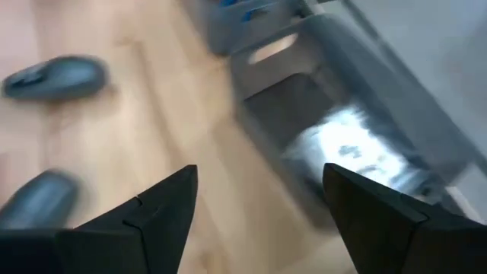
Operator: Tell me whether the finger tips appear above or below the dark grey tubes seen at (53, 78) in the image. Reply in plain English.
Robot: In the image, the finger tips are below the dark grey tubes seen at (53, 78).
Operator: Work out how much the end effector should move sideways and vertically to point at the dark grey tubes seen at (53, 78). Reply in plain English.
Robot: The planar move that aligns the end effector with the dark grey tubes seen at (53, 78) is 8.1 in left and 0.9 in up.
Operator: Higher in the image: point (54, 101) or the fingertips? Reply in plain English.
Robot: In the image, point (54, 101) appears higher than the fingertips.
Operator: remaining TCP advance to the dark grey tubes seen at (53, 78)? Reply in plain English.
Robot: Depth-wise, along the approach, the dark grey tubes seen at (53, 78) lie in front of the fingers by 6.4 in.
